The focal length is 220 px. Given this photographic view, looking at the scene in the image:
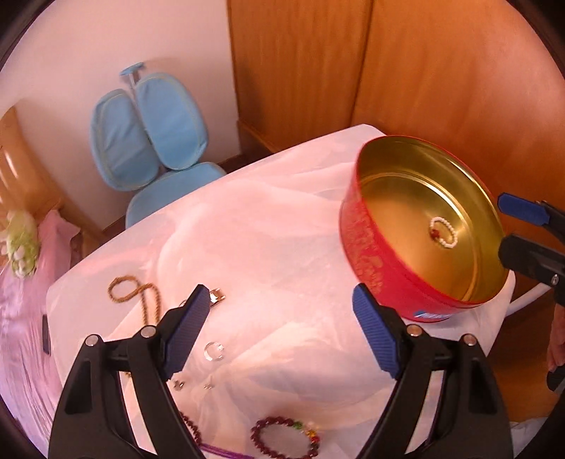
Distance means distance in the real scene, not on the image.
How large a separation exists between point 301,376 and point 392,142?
13.46 inches

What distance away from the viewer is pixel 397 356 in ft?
0.203

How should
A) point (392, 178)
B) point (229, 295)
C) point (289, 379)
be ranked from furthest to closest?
point (392, 178) > point (229, 295) > point (289, 379)

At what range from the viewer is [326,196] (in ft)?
1.037

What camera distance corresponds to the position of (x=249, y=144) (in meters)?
1.168

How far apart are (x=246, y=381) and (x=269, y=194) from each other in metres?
0.249

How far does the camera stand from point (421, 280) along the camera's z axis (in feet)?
0.514

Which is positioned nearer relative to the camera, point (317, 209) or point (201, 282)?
point (201, 282)

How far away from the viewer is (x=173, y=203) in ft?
1.011

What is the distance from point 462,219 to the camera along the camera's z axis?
0.943 feet

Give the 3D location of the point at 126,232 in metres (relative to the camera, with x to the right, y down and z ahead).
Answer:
(-0.244, 0.001, 0.281)

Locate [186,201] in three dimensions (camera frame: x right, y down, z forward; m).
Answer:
(-0.145, -0.047, 0.310)

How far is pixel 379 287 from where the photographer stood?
21.5 centimetres

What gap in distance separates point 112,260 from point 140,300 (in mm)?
91

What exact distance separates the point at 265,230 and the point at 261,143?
0.849 meters

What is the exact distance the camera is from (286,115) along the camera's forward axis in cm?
75.4

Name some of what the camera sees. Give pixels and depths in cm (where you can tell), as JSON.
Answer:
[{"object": "dark bead bracelet", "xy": [283, 438]}, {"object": "tin", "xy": [364, 247], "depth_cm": 21.6}, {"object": "cloth", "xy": [265, 247], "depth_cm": 27.2}]

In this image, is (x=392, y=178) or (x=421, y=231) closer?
(x=421, y=231)
